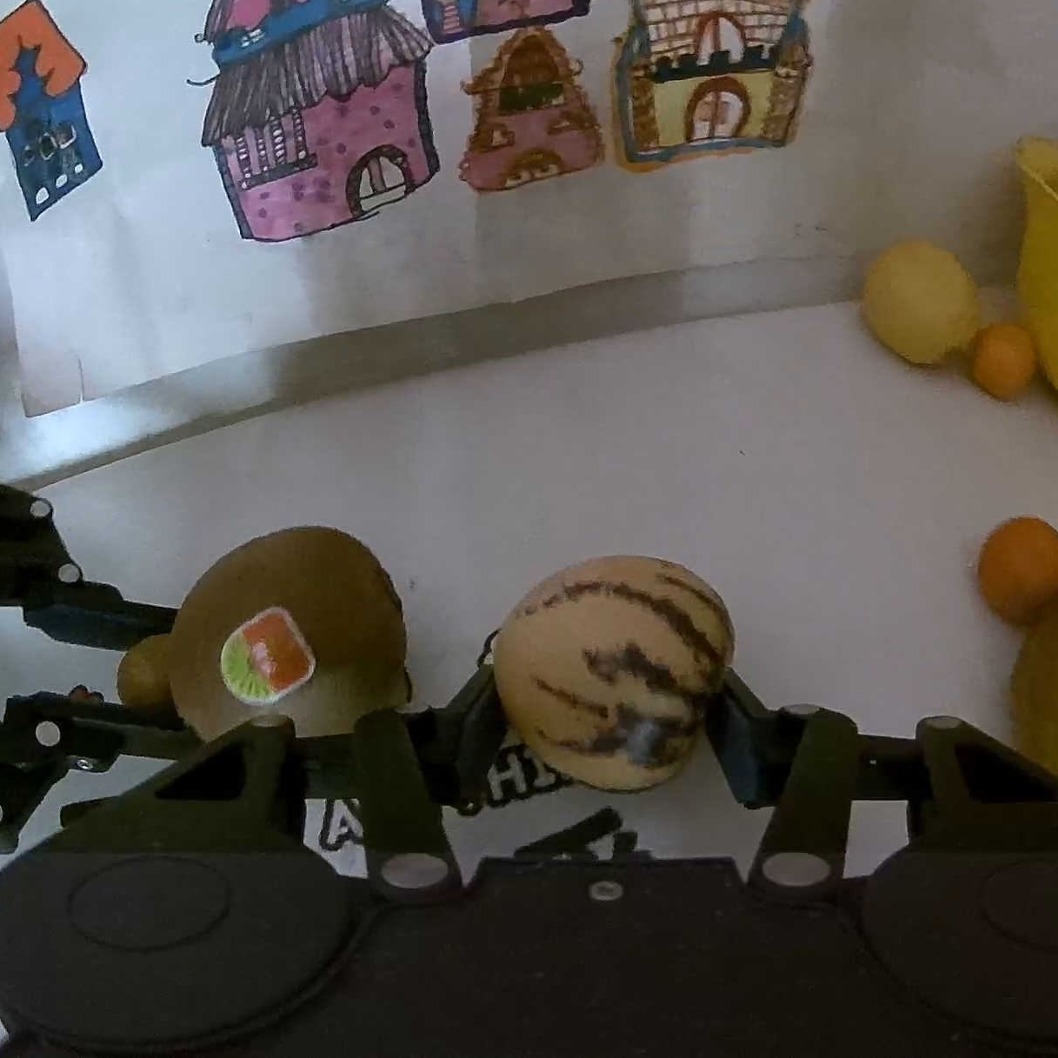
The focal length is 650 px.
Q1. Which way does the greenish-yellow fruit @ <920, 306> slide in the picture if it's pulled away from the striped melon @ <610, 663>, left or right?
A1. right

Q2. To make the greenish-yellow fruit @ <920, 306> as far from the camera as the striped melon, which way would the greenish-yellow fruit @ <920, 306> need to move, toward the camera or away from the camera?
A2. toward the camera

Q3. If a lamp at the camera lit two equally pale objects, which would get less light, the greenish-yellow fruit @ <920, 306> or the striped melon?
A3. the greenish-yellow fruit

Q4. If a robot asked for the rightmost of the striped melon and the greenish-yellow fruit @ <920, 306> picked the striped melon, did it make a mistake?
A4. yes

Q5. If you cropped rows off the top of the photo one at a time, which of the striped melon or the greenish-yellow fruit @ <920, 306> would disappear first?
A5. the greenish-yellow fruit

